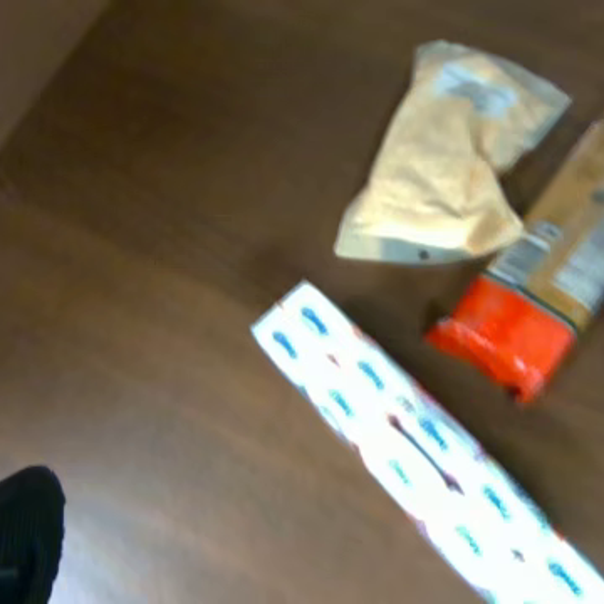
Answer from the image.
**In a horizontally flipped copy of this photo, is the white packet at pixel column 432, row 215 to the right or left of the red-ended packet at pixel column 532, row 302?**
right

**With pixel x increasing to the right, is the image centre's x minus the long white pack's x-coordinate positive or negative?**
negative

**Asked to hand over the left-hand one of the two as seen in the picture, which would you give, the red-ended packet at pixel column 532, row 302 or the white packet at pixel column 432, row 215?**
the white packet

